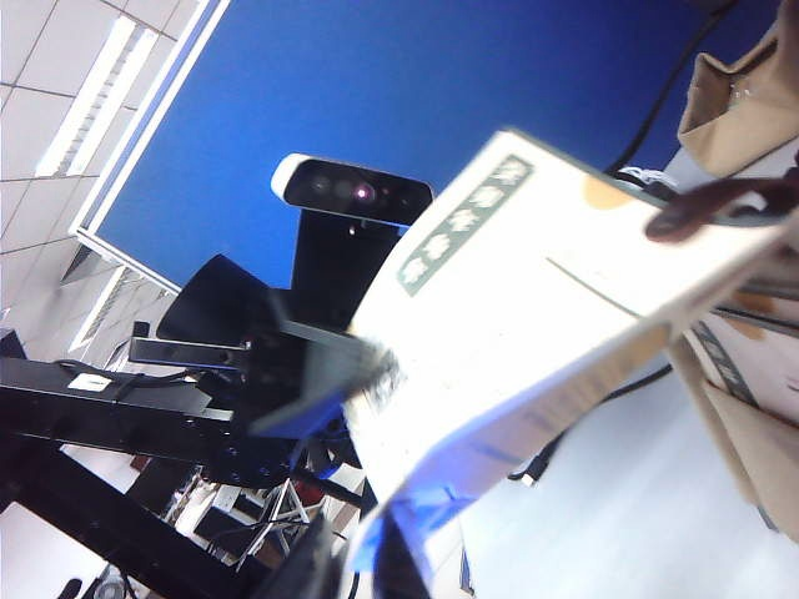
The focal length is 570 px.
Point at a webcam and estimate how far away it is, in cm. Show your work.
Position in the image: (312, 184)
Edges: (346, 215), (356, 166)
Size in pixels = sqrt((356 - 346)^2 + (215 - 166)^2) = 50 px
True size ≈ 2.3 cm
Depth = focal length * true size / size in pixels = 570 * 2.3 / 50 = 26.2 cm
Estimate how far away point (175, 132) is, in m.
0.548
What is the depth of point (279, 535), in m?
3.393
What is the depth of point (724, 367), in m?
0.206
